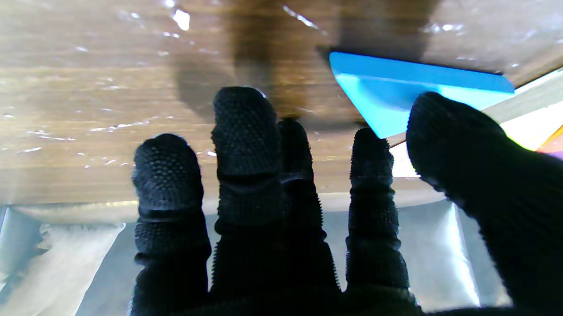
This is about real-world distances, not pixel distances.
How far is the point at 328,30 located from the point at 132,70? Estimated: 5.7 cm.
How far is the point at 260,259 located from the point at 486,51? Estimated: 9.0 cm.
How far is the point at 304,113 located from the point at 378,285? Estimated: 7.6 cm.
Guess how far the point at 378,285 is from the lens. I'd estimate 10.3 cm.
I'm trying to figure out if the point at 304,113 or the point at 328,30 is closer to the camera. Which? The point at 328,30 is nearer.
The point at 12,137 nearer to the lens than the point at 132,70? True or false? False
